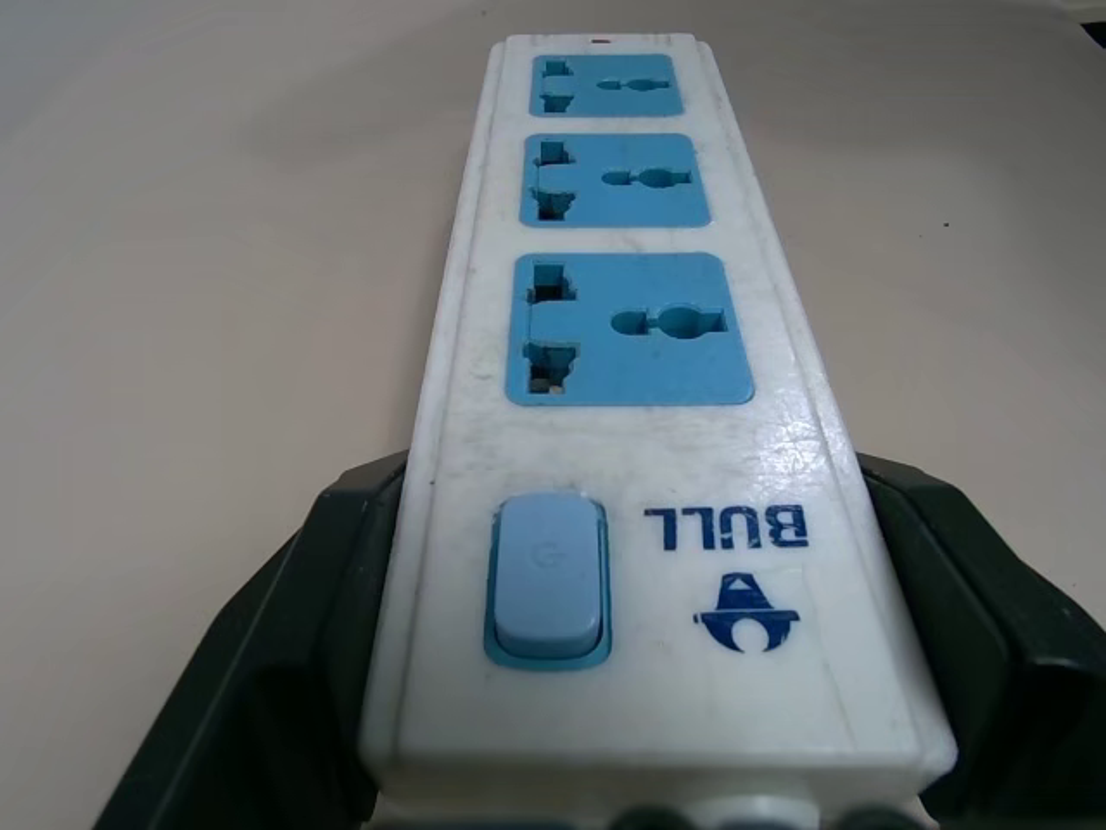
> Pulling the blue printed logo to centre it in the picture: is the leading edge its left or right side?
left
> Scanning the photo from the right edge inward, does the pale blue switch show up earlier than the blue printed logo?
no
